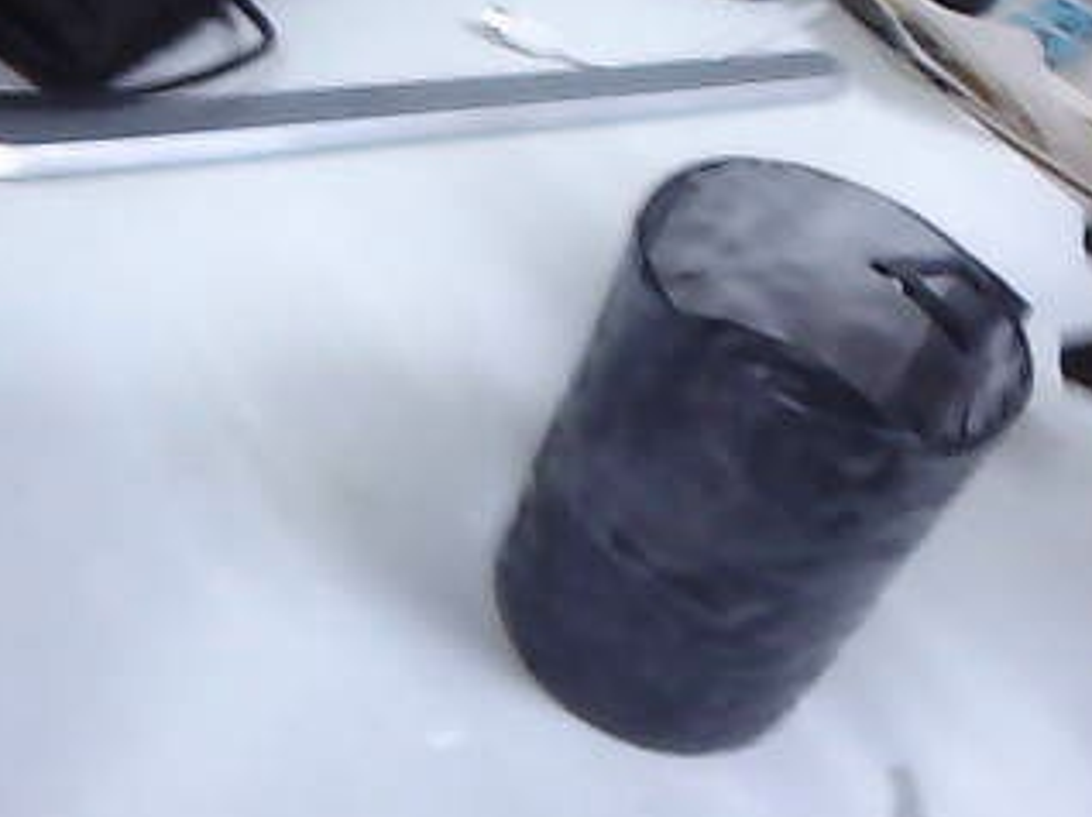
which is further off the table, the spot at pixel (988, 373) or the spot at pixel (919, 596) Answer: spot at pixel (988, 373)
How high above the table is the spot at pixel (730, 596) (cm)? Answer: 5.3
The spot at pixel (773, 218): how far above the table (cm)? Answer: 9.2
